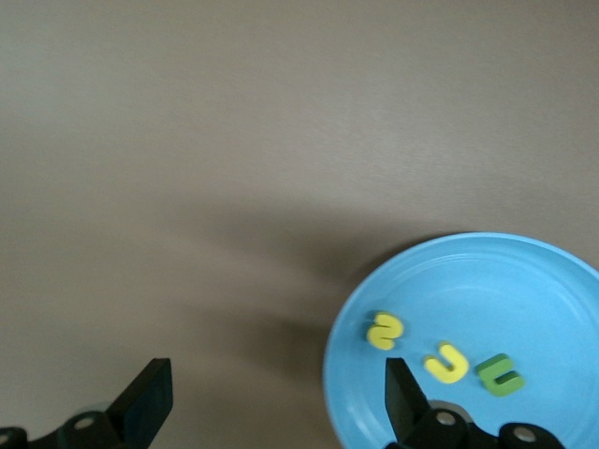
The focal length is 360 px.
- gripper has to go right for the blue plate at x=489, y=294?
1. Yes 2. No
- 1
- What advance is still needed to bring the fingertips level with the blue plate?
1. 7 cm 2. 5 cm
- 1
